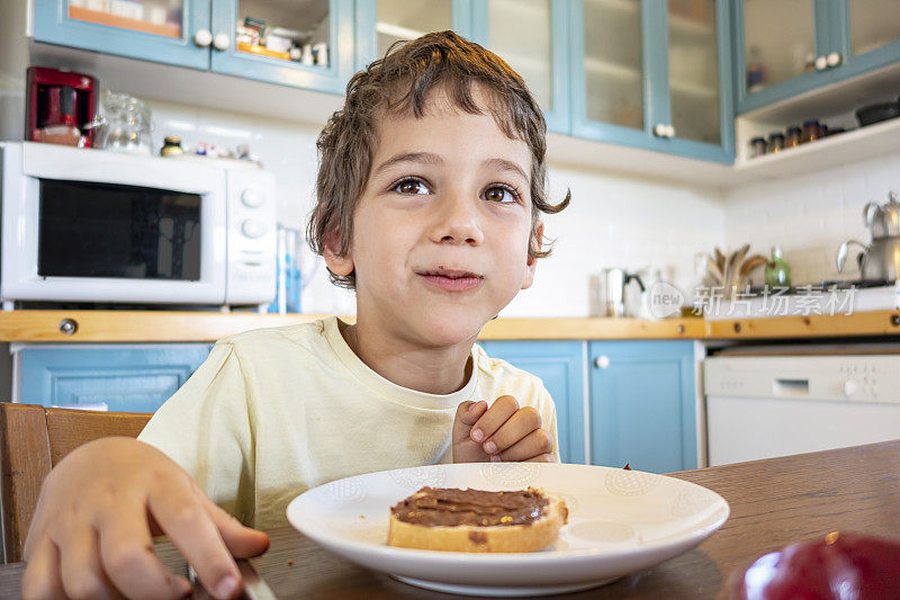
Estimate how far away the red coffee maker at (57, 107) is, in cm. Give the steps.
Edge pixels: (60, 69), (60, 145)
Actual span: about 20.3 cm
Span in the image = 145 - 69 = 76 px
Focal length: about 650 px
Depth = focal length * actual span / span in the image = 650 * 20.3 / 76 = 173.6 cm
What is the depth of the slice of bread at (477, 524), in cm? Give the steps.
Edge pixels: (389, 519), (567, 521)
Actual span: about 9.4 cm
Span in the image = sqrt((567 - 389)^2 + (521 - 519)^2) = 178 px
Depth = focal length * actual span / span in the image = 650 * 9.4 / 178 = 34.3 cm
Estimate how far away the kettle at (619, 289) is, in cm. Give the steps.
Edge pixels: (617, 268), (617, 317)
Actual span: about 21.5 cm
Span in the image = 317 - 268 = 49 px
Depth = focal length * actual span / span in the image = 650 * 21.5 / 49 = 285.2 cm
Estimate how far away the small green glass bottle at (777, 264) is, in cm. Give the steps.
Edge pixels: (776, 246), (778, 288)
Actual span: about 18.7 cm
Span in the image = sqrt((778 - 776)^2 + (288 - 246)^2) = 42 px
Depth = focal length * actual span / span in the image = 650 * 18.7 / 42 = 289.4 cm
